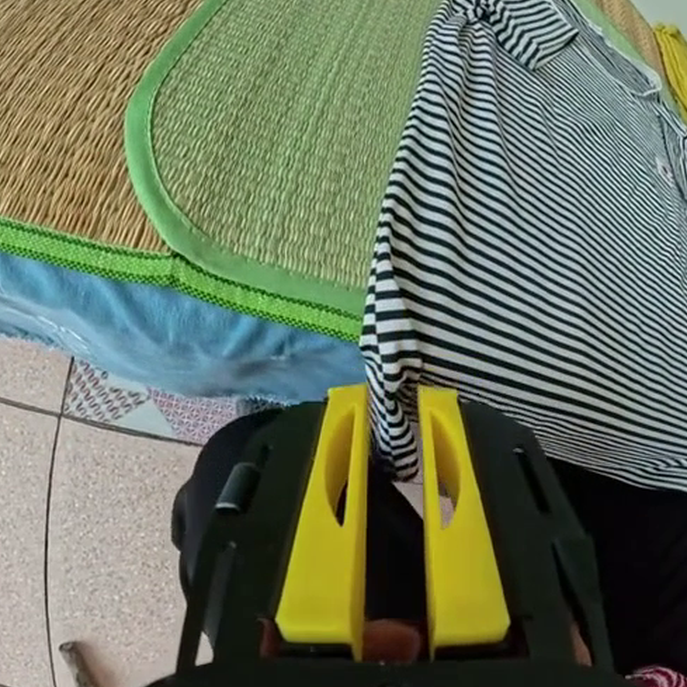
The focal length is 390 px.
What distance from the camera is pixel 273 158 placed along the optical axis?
28.9 centimetres

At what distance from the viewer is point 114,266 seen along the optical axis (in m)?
0.234

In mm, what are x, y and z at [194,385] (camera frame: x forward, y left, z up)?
(453, 178, -45)

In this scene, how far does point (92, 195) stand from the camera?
23.5 centimetres

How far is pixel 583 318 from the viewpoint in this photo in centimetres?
37.8

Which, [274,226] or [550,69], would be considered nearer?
[274,226]

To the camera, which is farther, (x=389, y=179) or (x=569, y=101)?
(x=569, y=101)

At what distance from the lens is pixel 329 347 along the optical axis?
309mm

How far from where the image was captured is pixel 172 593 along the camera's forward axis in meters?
0.861

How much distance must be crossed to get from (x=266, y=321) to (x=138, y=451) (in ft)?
2.681

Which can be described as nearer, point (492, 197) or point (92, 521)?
point (492, 197)

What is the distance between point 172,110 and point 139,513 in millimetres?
932

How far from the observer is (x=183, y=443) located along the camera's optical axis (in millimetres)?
932

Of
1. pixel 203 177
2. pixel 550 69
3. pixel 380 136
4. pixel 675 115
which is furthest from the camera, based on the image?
pixel 675 115

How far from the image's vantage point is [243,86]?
0.944 ft

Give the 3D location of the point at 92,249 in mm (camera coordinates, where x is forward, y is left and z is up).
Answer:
(231, 165, 66)

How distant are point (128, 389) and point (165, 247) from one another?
0.790 meters

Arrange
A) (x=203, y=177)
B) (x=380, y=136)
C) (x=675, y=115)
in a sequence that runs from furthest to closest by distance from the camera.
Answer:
(x=675, y=115) > (x=380, y=136) > (x=203, y=177)

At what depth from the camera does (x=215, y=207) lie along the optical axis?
263 mm

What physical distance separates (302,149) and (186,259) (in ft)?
0.424

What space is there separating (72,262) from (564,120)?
584 mm

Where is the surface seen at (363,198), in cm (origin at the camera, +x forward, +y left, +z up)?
(30.7, -1.4, 11.6)

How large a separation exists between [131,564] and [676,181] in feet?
5.230
